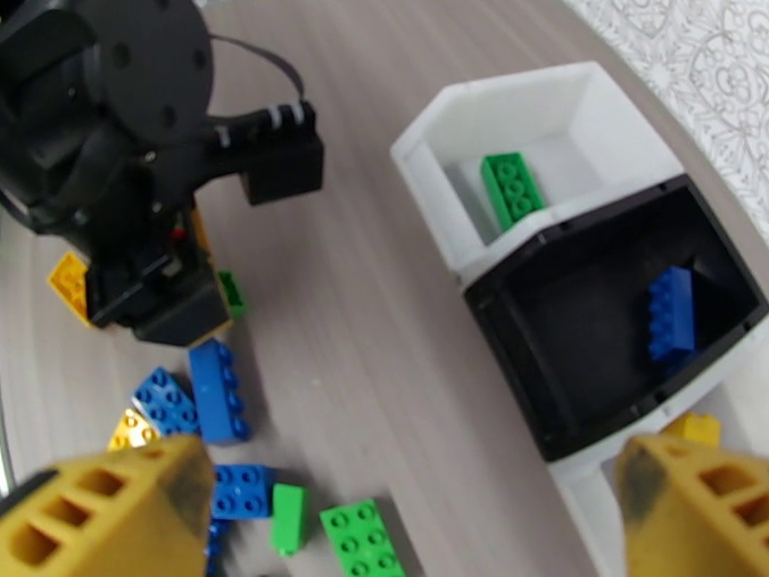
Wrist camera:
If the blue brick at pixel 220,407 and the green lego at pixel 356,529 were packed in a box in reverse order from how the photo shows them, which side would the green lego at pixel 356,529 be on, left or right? Left
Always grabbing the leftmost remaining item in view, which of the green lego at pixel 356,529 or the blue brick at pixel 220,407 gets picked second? The green lego
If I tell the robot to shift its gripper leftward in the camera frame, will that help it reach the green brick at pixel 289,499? Yes
